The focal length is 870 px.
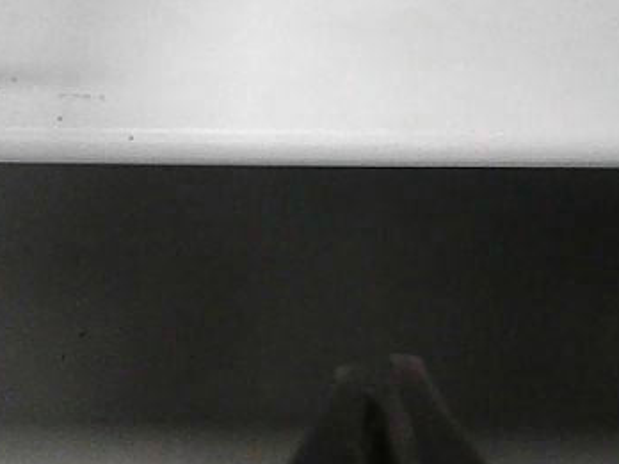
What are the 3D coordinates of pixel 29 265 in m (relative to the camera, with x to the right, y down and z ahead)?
(-0.374, 0.044, 1.213)

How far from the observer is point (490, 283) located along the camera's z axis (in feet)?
3.761

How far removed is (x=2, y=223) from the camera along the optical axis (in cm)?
123.1

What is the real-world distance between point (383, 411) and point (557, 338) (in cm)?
107.6

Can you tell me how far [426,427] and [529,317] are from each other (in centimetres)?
107.7

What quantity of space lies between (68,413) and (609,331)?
0.699 metres

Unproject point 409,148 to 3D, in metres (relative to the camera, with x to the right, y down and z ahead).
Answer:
(0.043, -0.036, 0.375)

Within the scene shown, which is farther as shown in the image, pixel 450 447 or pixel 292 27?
pixel 292 27

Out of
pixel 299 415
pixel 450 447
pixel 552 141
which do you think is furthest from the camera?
pixel 299 415

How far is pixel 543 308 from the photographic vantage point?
3.713 feet

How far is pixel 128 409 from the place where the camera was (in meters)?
1.149

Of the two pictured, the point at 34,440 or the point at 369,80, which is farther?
the point at 34,440

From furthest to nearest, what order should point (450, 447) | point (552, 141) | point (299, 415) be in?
point (299, 415) > point (552, 141) > point (450, 447)

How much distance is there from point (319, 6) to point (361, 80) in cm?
4.2

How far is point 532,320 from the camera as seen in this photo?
44.42 inches

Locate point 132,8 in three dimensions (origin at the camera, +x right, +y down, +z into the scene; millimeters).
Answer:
(-80, -102, 402)

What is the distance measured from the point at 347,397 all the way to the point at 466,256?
3.532 feet

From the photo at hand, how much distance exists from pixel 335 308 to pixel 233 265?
0.487 feet

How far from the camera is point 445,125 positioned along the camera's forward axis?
375 mm

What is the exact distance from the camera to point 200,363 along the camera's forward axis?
1.157m

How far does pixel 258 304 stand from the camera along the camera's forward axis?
116.8cm

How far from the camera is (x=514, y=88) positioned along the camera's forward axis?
0.377 m

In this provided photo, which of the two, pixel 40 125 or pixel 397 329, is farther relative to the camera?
pixel 397 329
